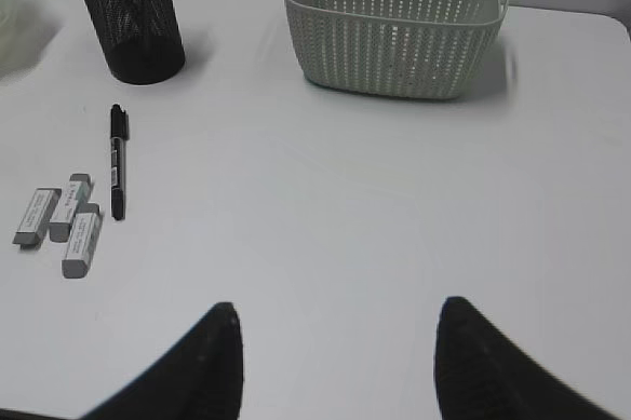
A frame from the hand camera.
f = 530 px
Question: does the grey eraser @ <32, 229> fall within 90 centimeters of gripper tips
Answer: Yes.

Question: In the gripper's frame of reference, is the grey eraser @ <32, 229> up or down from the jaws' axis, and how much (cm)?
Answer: 9.3 centimeters down.

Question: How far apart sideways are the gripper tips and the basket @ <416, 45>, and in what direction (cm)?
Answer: 7.4 centimeters right.

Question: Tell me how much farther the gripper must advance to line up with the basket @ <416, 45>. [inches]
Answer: 16.0 inches.

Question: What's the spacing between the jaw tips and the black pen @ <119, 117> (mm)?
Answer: 447 millimeters.

